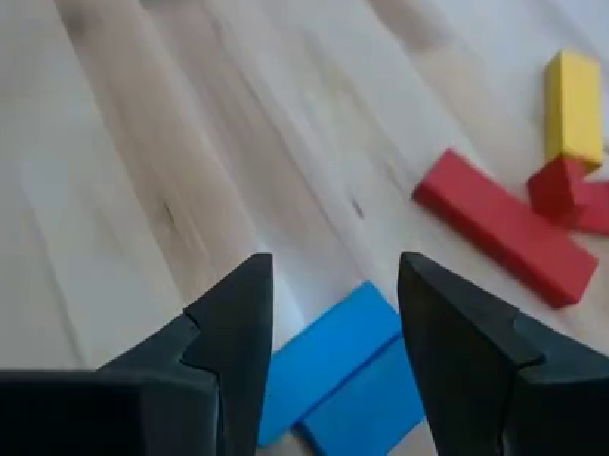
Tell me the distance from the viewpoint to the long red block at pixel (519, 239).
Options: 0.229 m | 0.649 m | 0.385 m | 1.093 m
0.229 m
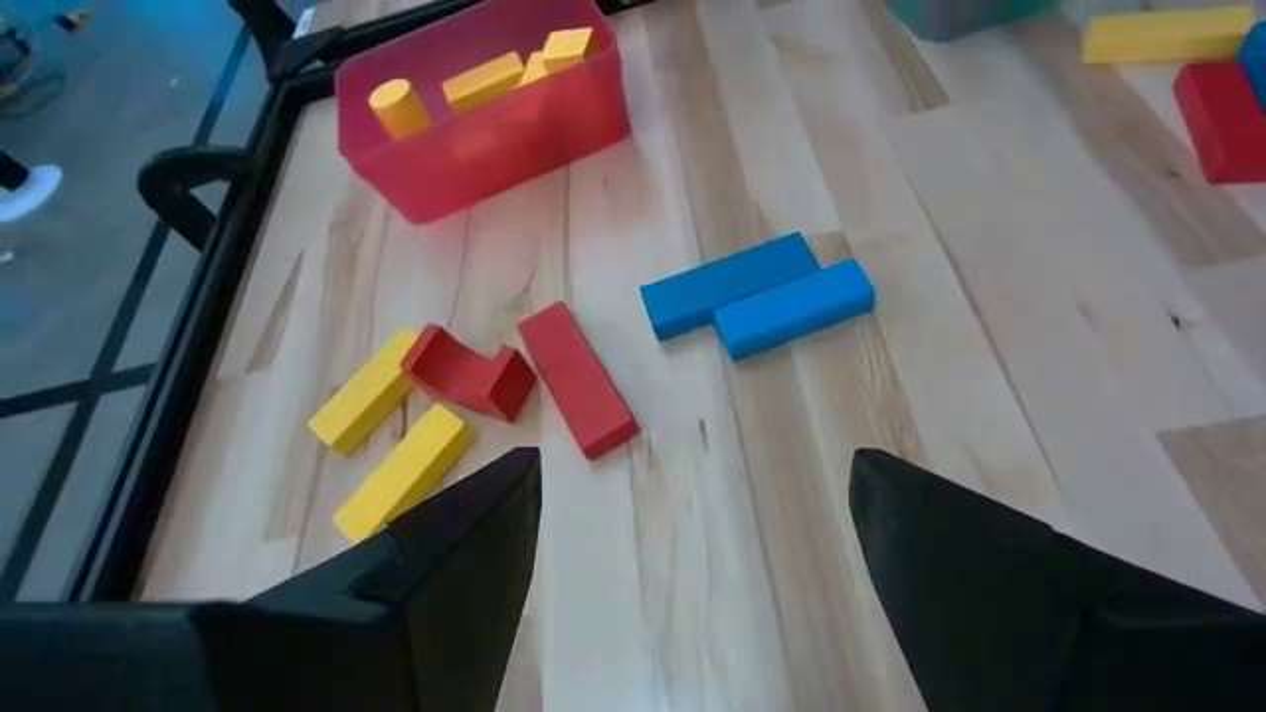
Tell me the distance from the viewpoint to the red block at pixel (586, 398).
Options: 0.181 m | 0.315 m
0.315 m
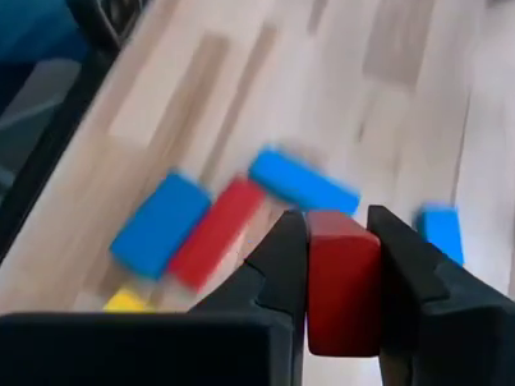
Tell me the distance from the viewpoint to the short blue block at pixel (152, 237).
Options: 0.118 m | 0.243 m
0.243 m
